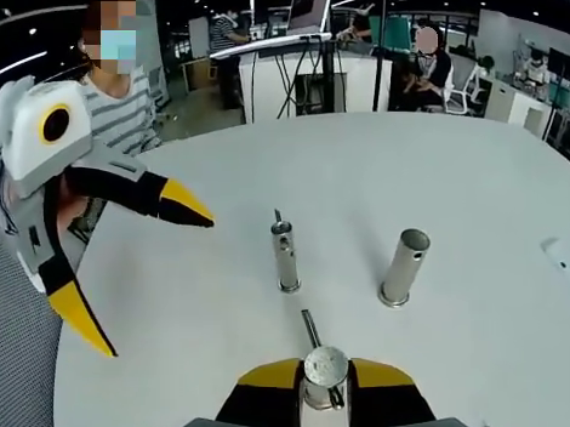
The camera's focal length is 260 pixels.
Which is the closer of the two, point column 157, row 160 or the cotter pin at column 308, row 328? The cotter pin at column 308, row 328
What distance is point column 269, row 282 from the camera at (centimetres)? ~20.8 cm
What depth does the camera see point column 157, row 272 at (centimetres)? ~22.7 cm
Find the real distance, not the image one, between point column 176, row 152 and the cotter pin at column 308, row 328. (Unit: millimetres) ~409 mm
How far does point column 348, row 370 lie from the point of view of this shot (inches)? ~3.7 in
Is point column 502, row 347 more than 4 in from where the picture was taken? Yes
